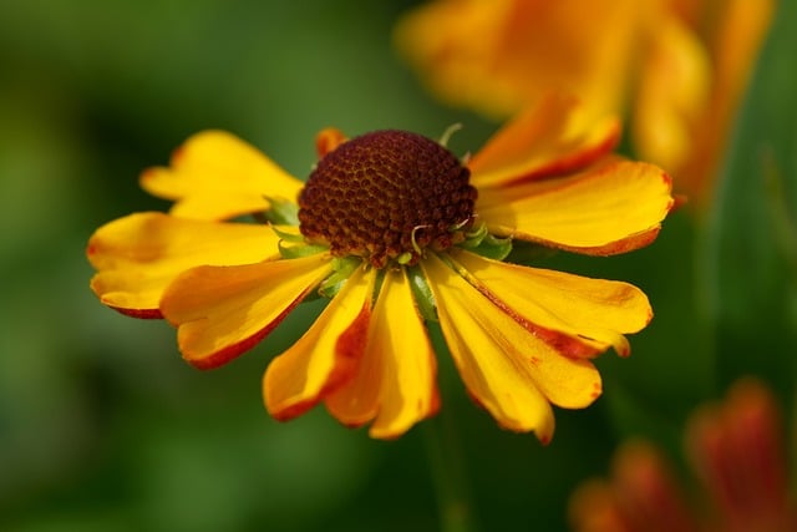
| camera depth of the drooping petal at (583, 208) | 19.4 cm |
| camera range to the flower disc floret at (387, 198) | 19.3 cm |
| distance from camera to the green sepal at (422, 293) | 18.8 cm |
